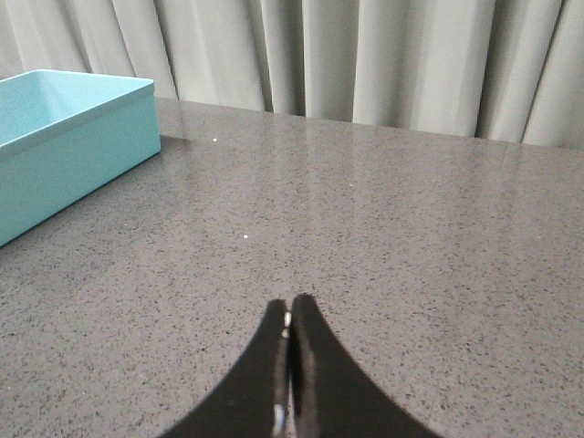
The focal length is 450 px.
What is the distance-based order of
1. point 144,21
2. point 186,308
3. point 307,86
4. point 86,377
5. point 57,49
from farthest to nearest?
1. point 57,49
2. point 144,21
3. point 307,86
4. point 186,308
5. point 86,377

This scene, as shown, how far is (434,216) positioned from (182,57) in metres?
0.575

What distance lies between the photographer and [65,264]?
44.1 cm

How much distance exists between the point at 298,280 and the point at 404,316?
96 mm

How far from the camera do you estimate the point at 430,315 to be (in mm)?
358

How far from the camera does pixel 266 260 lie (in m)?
0.429

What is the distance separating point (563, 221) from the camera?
1.506ft

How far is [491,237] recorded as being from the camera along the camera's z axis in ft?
1.450

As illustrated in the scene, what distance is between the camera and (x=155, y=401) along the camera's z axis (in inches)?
11.99

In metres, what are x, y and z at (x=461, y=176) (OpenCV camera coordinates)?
(0.210, -0.039, 0.551)

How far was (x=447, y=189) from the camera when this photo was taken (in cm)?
52.7

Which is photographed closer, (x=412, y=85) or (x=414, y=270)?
(x=414, y=270)

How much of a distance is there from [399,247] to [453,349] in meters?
0.126

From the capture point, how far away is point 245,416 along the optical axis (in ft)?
0.214

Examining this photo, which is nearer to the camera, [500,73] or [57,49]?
[500,73]

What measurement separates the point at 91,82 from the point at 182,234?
340 millimetres

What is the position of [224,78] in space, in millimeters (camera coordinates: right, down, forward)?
(-115, -229, 797)

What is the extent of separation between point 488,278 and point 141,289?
0.304 m

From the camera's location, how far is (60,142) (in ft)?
1.635

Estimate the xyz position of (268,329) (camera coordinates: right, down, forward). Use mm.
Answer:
(-4, 25, 94)

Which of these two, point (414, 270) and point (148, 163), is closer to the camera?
point (414, 270)

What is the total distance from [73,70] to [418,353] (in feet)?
3.022

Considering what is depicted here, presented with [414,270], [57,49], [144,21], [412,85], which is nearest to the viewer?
[414,270]
